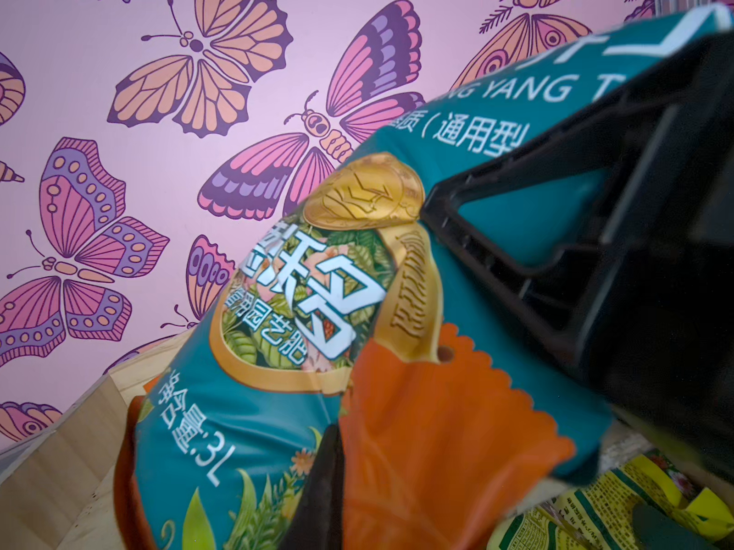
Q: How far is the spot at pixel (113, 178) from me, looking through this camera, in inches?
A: Roughly 15.9 in.
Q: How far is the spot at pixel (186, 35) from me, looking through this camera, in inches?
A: Roughly 14.8 in.
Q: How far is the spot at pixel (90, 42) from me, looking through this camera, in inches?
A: Roughly 14.3 in.
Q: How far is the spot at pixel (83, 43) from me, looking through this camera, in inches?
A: Roughly 14.3 in.
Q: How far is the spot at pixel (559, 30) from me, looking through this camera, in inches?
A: Roughly 16.9 in.
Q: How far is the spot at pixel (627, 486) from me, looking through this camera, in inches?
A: Roughly 8.2 in.
